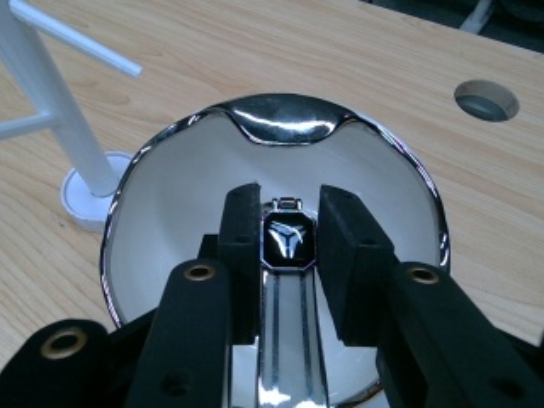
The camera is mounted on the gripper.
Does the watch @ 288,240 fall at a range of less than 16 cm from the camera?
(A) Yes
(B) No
A
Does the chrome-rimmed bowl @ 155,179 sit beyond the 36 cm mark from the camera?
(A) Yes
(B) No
B
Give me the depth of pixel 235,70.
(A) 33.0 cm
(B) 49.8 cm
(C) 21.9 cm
A
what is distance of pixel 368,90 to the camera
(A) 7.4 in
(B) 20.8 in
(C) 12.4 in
C
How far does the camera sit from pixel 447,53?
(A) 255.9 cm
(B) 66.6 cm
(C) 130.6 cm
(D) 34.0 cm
D
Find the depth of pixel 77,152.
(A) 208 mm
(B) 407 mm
A
